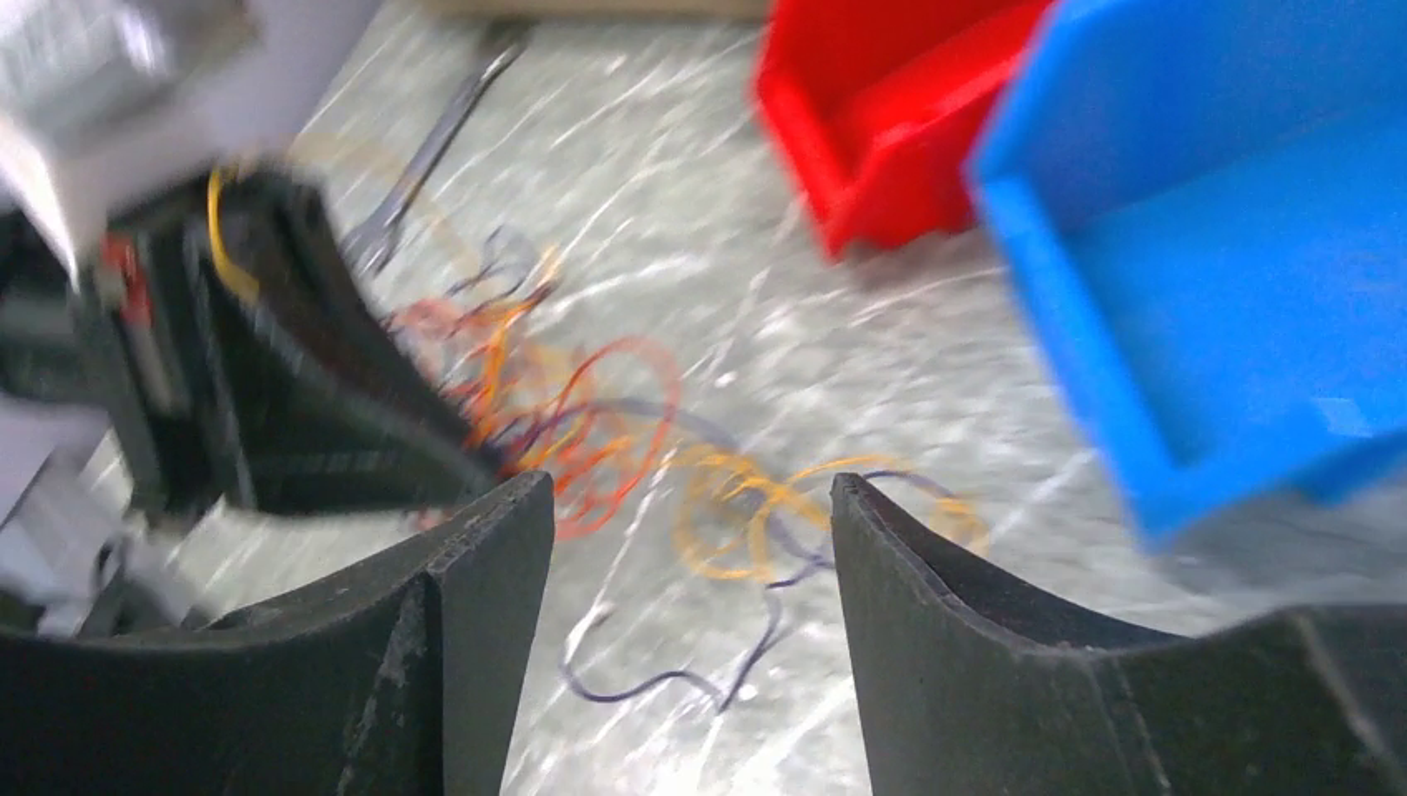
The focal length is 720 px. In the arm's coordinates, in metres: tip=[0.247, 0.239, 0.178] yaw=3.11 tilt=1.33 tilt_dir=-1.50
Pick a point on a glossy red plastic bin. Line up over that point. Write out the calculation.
Glossy red plastic bin: pixel (886, 73)
Where the gripper would land: (879, 603)
Offset right in the picture ≈ 0.034 m
Offset up in the picture ≈ 0.265 m
Picture right, in the arm's axes = (cos(yaw), sin(yaw)) = (cos(3.11), sin(3.11)) = (-1.000, 0.032)
Picture up, in the arm's axes = (-sin(yaw), cos(yaw)) = (-0.032, -1.000)
Move = offset right · picture right + offset up · picture up = 0.034 · (-1.000, 0.032) + 0.265 · (-0.032, -1.000) = (-0.042, -0.264) m
Goal = tip + move = (0.247, 0.239) + (-0.042, -0.264) = (0.205, -0.025) m
Length of the move = √((-0.042)² + (-0.264)²) = 0.267 m
Already lined up (within 0.02 m)? 0.267 ≥ 0.02, so no
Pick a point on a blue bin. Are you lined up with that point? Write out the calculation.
Blue bin: pixel (1188, 165)
Where the gripper would land: (879, 603)
Offset right in the picture ≈ 0.144 m
Offset up in the picture ≈ 0.156 m
Picture right, in the arm's axes = (cos(yaw), sin(yaw)) = (cos(3.11), sin(3.11)) = (-1.000, 0.032)
Picture up, in the arm's axes = (-sin(yaw), cos(yaw)) = (-0.032, -1.000)
Move = offset right · picture right + offset up · picture up = 0.144 · (-1.000, 0.032) + 0.156 · (-0.032, -1.000) = (-0.149, -0.151) m
Goal = tip + move = (0.247, 0.239) + (-0.149, -0.151) = (0.098, 0.088) m
Length of the move = √((-0.149)² + (-0.151)²) = 0.212 m
Lined up (within 0.02 m)? 0.212 ≥ 0.02, so no
